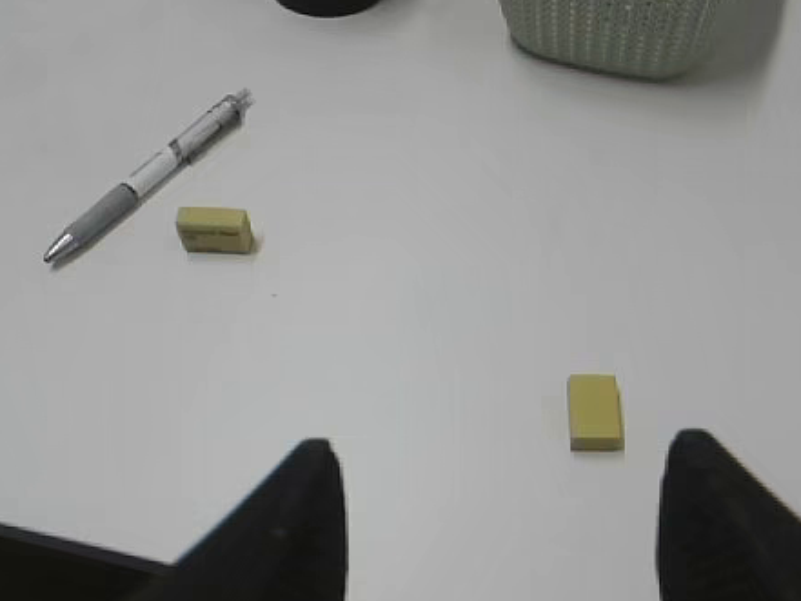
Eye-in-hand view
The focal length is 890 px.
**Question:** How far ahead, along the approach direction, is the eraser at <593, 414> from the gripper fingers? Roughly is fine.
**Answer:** 9 in ahead.

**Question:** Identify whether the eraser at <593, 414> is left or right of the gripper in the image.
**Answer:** Right, as far as I can tell.

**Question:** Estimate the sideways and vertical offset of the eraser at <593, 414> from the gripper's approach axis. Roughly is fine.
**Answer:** It's 2 in to the right and 5 in down in the gripper's frame.

